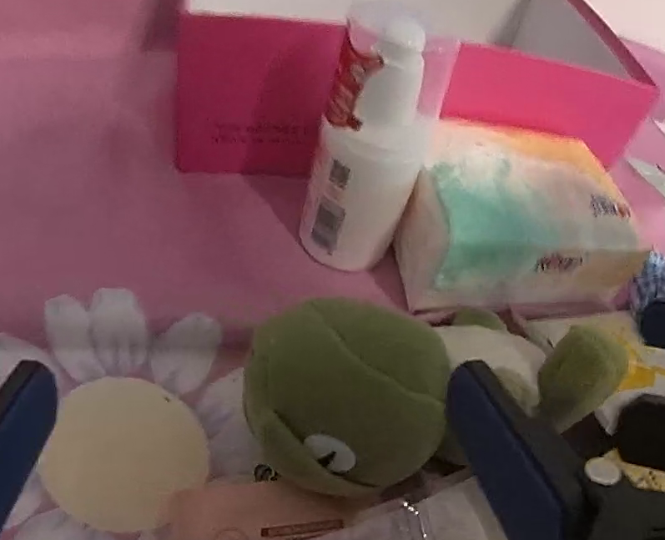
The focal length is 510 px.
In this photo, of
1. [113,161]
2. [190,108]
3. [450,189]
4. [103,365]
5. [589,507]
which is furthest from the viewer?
[113,161]

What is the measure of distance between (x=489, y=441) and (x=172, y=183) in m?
0.204

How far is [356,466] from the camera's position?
5.57 inches

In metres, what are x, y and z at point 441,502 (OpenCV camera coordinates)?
(0.038, 0.075, 0.153)

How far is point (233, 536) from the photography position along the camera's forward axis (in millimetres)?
140

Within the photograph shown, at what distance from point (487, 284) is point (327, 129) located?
3.68 inches

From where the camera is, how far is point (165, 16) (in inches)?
13.30

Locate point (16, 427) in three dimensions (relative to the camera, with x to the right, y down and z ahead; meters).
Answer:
(-0.057, 0.031, 0.079)

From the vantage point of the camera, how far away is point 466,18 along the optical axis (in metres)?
0.382

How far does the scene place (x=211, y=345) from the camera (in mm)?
192

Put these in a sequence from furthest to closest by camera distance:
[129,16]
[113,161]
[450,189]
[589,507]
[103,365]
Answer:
[129,16] > [113,161] > [450,189] > [103,365] > [589,507]

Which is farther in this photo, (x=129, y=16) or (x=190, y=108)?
(x=129, y=16)

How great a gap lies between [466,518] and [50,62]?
364 millimetres

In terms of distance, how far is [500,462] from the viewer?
8.9 cm

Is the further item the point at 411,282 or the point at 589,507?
the point at 411,282

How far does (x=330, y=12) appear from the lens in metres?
0.362

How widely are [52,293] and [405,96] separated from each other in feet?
0.523

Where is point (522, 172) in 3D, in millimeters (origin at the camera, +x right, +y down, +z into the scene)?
(88, -42, 221)

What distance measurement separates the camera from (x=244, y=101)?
0.224 metres

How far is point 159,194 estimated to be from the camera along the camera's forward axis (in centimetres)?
24.0

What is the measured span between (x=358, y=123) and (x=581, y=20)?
0.257 metres

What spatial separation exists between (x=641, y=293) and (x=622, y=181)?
13.9 centimetres
